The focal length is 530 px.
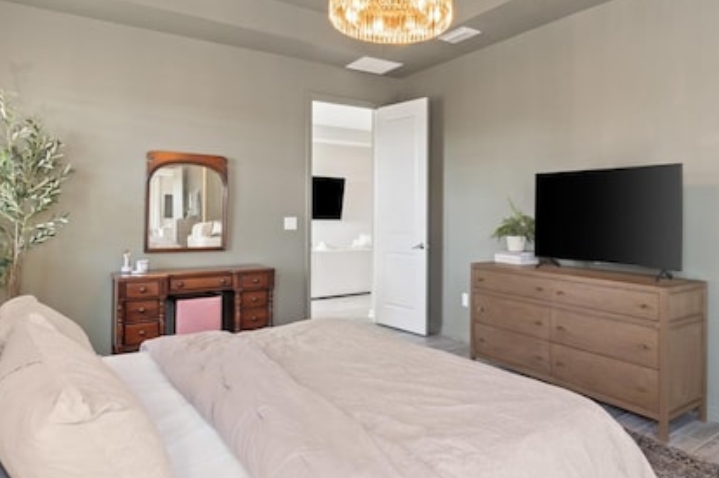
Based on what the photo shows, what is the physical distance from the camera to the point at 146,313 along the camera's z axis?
4296 millimetres

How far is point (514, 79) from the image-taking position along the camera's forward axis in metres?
4.42

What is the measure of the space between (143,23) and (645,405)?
458 centimetres

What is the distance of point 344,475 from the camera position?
1.28 metres

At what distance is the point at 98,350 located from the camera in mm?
4571

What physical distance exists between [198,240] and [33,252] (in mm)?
1146

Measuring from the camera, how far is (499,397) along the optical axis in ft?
5.83

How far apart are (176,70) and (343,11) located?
8.67ft

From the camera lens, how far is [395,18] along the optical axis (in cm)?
260

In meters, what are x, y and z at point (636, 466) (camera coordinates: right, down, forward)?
(0.89, 0.73, 1.60)

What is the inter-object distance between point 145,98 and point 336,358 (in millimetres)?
3294

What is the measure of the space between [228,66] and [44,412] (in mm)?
4243

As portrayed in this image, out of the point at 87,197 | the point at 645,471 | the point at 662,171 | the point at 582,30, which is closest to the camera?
the point at 645,471

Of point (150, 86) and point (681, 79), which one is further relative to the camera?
point (150, 86)

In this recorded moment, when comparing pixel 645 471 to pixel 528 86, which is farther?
pixel 528 86

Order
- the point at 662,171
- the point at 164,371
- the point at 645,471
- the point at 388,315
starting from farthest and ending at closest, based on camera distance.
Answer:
1. the point at 388,315
2. the point at 662,171
3. the point at 164,371
4. the point at 645,471

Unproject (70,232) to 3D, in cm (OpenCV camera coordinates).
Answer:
(-218, -6, 444)

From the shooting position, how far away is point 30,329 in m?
1.70

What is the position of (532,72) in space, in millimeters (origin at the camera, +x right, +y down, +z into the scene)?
(1467, -1409, 4232)

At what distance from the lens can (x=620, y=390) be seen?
299cm

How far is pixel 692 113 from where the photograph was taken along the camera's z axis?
3.07 m

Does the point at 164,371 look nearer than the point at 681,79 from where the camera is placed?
Yes

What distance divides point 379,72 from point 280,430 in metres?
4.65
